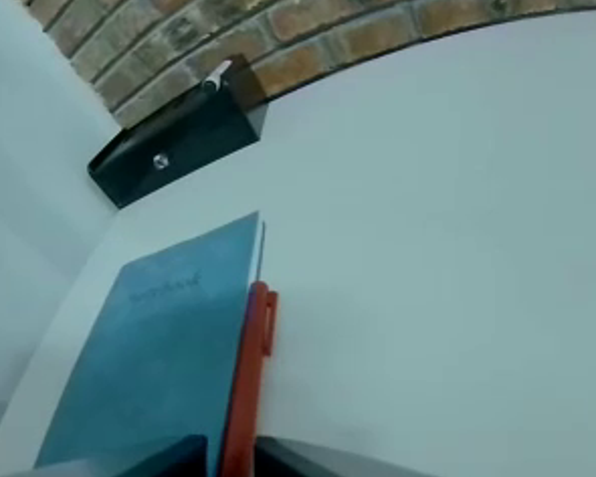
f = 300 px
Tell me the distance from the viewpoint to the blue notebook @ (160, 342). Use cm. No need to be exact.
about 16 centimeters
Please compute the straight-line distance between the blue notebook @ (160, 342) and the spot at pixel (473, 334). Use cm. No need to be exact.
about 16 centimeters
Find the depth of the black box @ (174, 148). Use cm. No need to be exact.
about 35 centimeters
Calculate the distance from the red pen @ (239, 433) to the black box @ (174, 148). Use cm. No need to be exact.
about 34 centimeters
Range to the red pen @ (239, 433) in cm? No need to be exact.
about 11 centimeters
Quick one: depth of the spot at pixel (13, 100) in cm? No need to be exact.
about 30 centimeters
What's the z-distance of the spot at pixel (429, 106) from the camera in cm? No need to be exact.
about 26 centimeters
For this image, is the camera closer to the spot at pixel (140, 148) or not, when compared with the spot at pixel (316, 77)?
yes
